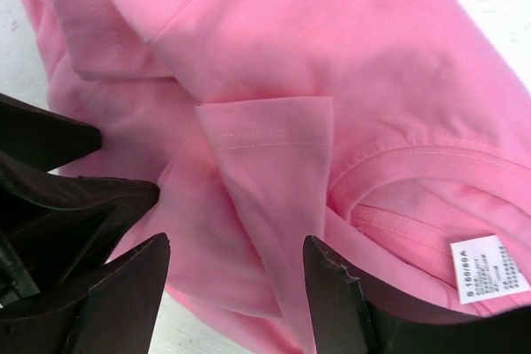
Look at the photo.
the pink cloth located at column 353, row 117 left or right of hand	right
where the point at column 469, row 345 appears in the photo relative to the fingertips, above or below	below
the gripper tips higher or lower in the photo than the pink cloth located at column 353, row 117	lower
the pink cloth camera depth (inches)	7
